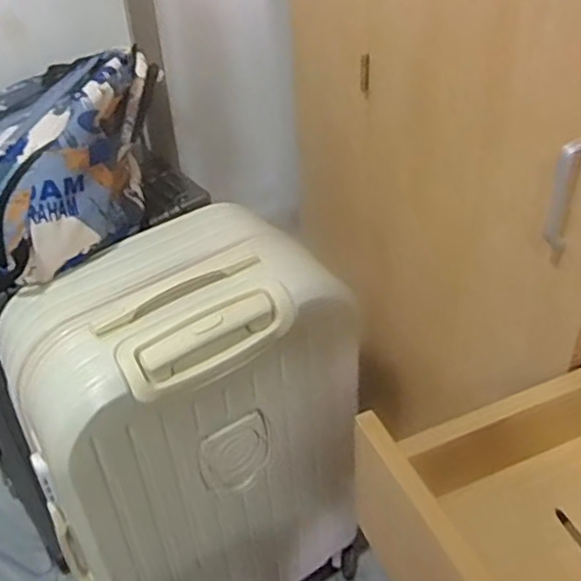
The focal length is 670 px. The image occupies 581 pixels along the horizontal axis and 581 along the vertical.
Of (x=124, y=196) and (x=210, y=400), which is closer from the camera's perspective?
(x=210, y=400)

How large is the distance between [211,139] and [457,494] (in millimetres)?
789

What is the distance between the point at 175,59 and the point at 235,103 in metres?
0.135

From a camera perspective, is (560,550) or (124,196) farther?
(124,196)

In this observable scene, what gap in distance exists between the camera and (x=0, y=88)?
1.021 metres

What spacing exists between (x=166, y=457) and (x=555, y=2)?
0.612 metres

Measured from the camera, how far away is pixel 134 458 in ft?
2.529

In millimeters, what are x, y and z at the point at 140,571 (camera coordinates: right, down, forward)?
(-193, 353, 882)

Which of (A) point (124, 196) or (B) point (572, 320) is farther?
(A) point (124, 196)

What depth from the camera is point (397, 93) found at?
80.9cm

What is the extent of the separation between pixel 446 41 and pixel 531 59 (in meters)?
0.122

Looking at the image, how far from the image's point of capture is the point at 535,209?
0.655m

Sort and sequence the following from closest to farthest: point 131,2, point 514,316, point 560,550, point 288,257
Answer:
point 560,550 → point 514,316 → point 288,257 → point 131,2

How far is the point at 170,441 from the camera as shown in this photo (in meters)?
0.794

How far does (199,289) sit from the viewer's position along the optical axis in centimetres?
78.3

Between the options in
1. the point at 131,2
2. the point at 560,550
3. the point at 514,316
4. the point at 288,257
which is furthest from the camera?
the point at 131,2

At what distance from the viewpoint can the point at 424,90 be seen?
76.1 cm

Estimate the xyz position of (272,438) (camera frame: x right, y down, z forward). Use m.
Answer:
(-0.026, 0.188, 0.900)

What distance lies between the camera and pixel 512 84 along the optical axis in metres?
0.630

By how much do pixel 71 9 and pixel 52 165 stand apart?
0.381 metres

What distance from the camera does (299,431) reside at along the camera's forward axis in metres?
0.928

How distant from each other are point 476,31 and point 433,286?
0.345m

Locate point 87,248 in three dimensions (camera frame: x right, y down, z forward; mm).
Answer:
(-259, -53, 835)
